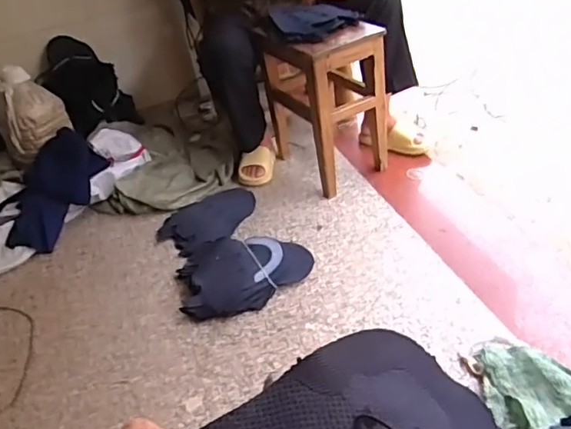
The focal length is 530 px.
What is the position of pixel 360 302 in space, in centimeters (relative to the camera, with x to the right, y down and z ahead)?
(16.4, 19.4, 117.2)

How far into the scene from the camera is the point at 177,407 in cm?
101.7

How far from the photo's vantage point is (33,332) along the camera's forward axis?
49.26 inches

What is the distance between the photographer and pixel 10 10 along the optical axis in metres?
2.170

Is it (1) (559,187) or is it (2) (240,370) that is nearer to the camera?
(2) (240,370)

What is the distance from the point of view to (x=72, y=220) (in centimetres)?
160.7

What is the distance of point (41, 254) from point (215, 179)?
521 mm

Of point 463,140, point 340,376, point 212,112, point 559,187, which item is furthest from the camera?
point 212,112

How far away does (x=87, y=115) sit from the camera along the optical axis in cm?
194.4

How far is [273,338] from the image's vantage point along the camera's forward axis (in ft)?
3.673

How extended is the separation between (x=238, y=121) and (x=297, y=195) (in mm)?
273

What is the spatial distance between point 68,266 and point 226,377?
624mm

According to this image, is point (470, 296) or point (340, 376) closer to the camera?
point (340, 376)

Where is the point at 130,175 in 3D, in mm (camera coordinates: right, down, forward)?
(-456, -114, 1586)

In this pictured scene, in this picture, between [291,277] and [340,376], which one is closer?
[340,376]

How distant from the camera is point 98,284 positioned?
1367 mm

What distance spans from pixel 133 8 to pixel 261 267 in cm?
148.7

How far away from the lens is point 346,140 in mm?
1790

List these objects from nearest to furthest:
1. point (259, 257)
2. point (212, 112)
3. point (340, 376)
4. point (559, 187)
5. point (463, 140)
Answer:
point (340, 376) < point (259, 257) < point (559, 187) < point (463, 140) < point (212, 112)

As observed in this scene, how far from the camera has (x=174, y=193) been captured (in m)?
1.573

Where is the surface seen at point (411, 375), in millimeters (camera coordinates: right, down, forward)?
(97, 124, 409)

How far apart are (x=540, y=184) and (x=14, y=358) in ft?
4.636

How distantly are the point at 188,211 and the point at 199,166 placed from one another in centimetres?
26.9
